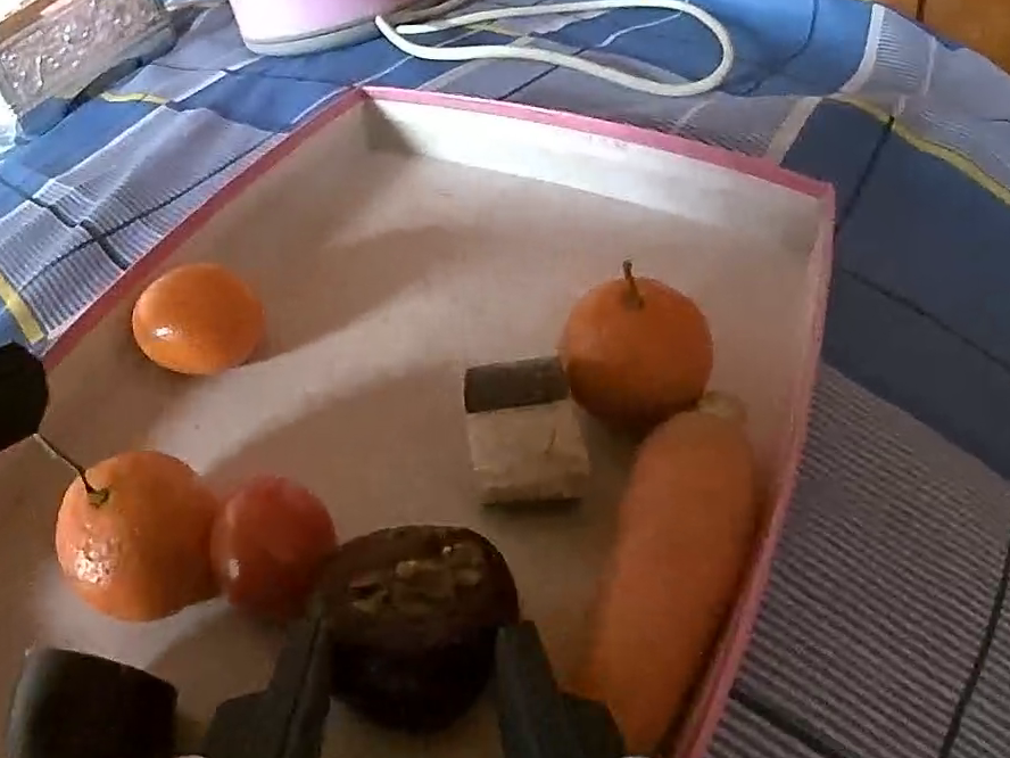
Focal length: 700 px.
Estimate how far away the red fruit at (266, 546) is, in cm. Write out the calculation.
Real size: about 2.9 cm
Edges: (233, 604), (302, 486)
Apparent size = sqrt((302 - 233)^2 + (604 - 486)^2) = 137 px
Depth = focal length * real size / apparent size = 700 * 2.9 / 137 = 14.8 cm
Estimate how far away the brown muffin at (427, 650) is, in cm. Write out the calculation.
Real size: about 4.0 cm
Edges: (405, 526), (441, 728)
Apparent size = sqrt((441 - 405)^2 + (728 - 526)^2) = 205 px
Depth = focal length * real size / apparent size = 700 * 4.0 / 205 = 13.7 cm
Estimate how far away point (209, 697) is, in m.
0.143
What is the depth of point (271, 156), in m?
0.231
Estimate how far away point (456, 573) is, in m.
0.129
